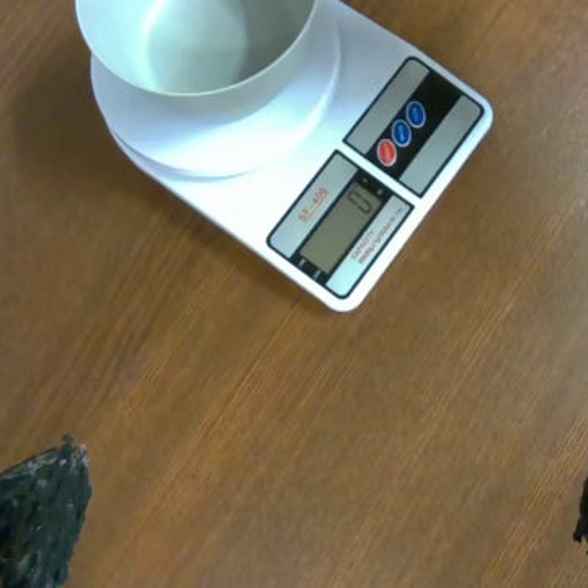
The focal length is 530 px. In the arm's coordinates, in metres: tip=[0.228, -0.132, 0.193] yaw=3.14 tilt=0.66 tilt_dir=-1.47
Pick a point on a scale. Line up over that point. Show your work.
Scale: pixel (316, 173)
Where the gripper would land: (370, 430)
Gap right in the image ≈ -0.029 m
Gap up in the image ≈ 0.142 m
Image right, in the arm's axes = (cos(yaw), sin(yaw)) = (cos(3.14), sin(3.14)) = (-1.000, 0.002)
Image up, in the arm's axes = (-sin(yaw), cos(yaw)) = (-0.002, -1.000)
Move = gap right × image right + gap up × image up = -0.029 × (-1.000, 0.002) + 0.142 × (-0.002, -1.000) = (0.029, -0.142) m
Goal = tip + move = (0.228, -0.132) + (0.029, -0.142) = (0.257, -0.274) m
Length of the move = √(0.029² + (-0.142)²) = 0.145 m
Lined up to begin with (within 0.02 m)? 0.145 ≥ 0.02, so no
